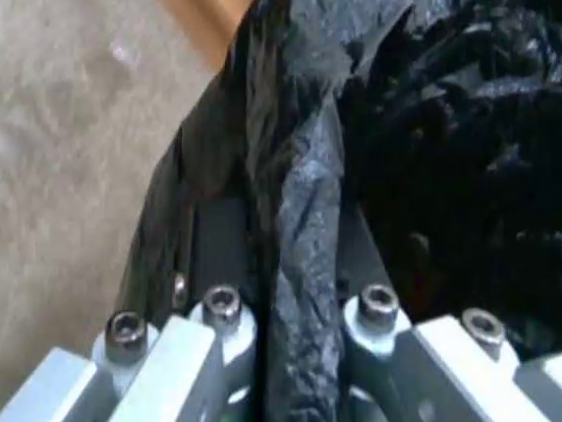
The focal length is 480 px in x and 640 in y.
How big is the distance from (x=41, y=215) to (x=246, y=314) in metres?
0.35

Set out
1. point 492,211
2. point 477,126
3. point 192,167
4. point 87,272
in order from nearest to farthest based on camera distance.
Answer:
point 192,167
point 477,126
point 492,211
point 87,272

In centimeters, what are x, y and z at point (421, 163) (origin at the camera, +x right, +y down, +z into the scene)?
(5.7, -1.5, 20.7)

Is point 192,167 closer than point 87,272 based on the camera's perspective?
Yes

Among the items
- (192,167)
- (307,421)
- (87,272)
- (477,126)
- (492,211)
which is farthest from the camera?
(87,272)

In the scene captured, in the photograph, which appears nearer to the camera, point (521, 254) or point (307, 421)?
point (307, 421)

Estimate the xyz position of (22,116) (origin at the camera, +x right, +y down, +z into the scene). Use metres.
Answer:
(-0.236, -0.064, 0.410)

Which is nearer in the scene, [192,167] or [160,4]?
[192,167]

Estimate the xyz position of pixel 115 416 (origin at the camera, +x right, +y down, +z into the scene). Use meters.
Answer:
(-0.025, 0.023, 0.069)

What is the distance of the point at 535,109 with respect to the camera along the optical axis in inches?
8.19

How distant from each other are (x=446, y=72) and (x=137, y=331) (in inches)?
5.50

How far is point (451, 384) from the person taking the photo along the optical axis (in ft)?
0.25

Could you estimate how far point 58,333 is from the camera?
14.20 inches

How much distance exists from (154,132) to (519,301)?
0.40 metres

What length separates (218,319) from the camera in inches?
3.54

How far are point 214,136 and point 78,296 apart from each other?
11.51 inches

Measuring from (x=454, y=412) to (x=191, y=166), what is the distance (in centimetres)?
10.0

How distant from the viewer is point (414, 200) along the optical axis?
0.22 meters

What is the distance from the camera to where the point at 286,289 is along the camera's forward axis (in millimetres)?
93

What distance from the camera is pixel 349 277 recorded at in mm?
102

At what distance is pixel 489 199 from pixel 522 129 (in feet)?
0.10

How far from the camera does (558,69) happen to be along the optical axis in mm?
204

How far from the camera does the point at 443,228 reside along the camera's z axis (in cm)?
23.6
